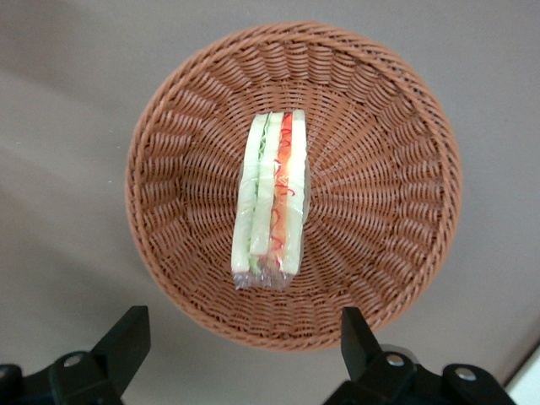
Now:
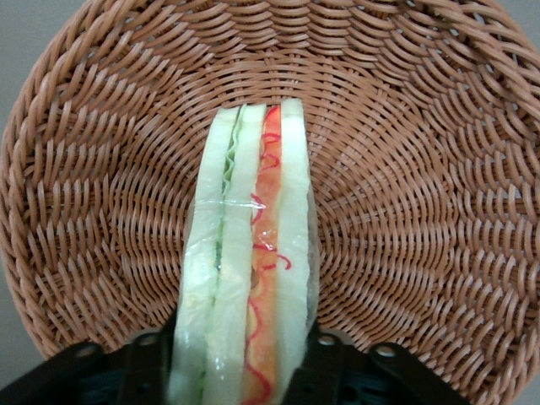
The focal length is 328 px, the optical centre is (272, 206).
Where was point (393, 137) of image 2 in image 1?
[358, 133]
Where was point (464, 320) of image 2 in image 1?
[402, 246]
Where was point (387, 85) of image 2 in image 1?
[355, 102]
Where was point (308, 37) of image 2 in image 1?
[308, 73]
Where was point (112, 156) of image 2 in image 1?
[186, 143]
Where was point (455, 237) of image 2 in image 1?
[398, 196]
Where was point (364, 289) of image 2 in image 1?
[342, 228]
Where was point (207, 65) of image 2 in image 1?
[247, 88]
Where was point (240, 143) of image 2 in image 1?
[269, 133]
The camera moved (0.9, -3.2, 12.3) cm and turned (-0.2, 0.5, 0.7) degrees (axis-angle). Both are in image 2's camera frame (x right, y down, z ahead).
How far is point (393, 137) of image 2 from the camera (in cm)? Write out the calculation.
In image 1: (358, 133)
Lens distortion: small
Corrected for the turn = (358, 133) rotated by (0.2, -0.5, -0.7) degrees = (354, 131)
Shift in x = 354 - 393 = -39 px
Pixels from centre = 354 - 272 = 82 px
Depth = (focal length * move right - pixels from centre * move ahead) / shift = (328 * 0.9 - 82 * 12.3) / (-39) = (295.2 - 1008.6) / (-39) = -713.4 / (-39) = 18.3 cm
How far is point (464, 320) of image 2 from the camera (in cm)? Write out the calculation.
In image 1: (402, 246)
Lens distortion: small
Corrected for the turn = (402, 246) rotated by (0.2, -0.5, -0.7) degrees = (399, 243)
Shift in y = 243 - 320 = -77 px
Pixels from centre = 243 - 206 = 37 px
Depth = (focal length * move down - pixels from centre * move ahead) / shift = (328 * (-3.2) - 37 * 12.3) / (-77) = (-1049.6 - 455.1) / (-77) = -1504.7 / (-77) = 19.5 cm
